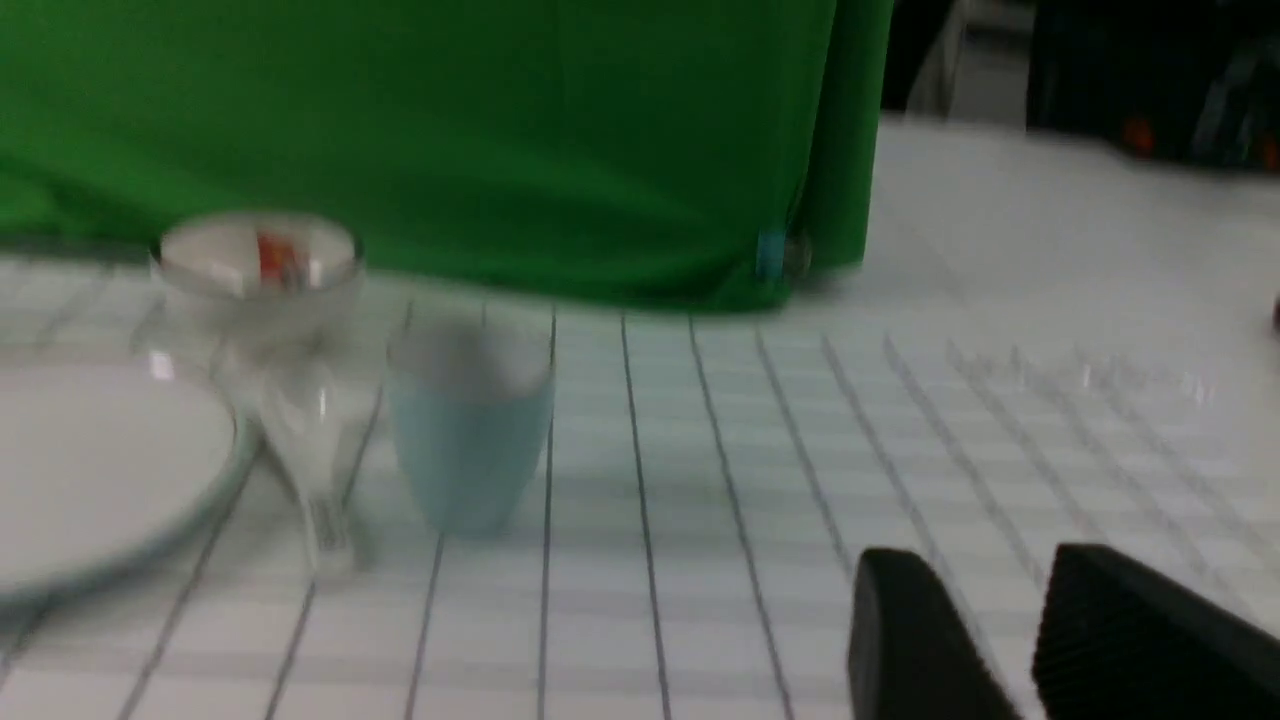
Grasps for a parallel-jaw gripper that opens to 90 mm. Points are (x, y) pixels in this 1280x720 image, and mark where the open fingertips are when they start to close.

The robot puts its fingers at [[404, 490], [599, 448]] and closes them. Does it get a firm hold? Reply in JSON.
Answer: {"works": false, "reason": "slips"}

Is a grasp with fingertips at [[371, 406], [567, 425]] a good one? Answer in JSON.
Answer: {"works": true}

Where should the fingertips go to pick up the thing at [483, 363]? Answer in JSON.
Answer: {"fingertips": [[365, 410], [569, 416]]}

